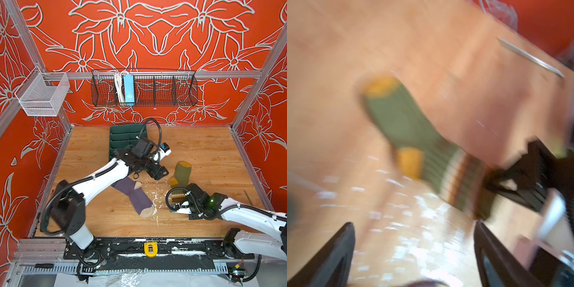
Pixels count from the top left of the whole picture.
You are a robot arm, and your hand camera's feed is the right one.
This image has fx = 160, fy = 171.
The gripper needs to line up with the olive-green sock near [403, 119]; what side-to-side move does that take?
Left: 1.3cm.
The olive-green sock near [403, 119] — how far ahead of the fingertips along the approach axis?
Approximately 21.7cm.
